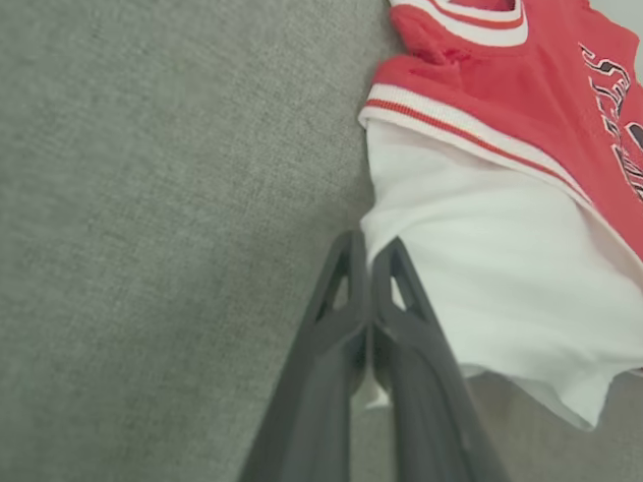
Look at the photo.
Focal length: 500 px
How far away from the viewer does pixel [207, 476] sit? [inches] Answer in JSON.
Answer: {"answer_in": 4.8}
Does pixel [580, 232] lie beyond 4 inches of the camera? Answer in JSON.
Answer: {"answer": true}
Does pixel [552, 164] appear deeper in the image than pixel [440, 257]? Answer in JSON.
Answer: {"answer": true}
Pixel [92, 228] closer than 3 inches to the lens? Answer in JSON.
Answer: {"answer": false}
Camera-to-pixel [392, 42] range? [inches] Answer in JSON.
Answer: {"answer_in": 7.8}
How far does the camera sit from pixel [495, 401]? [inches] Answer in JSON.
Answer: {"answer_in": 7.4}
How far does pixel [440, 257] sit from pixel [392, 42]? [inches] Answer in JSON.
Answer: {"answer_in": 3.9}
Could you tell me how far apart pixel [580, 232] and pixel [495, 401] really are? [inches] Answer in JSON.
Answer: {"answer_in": 2.8}
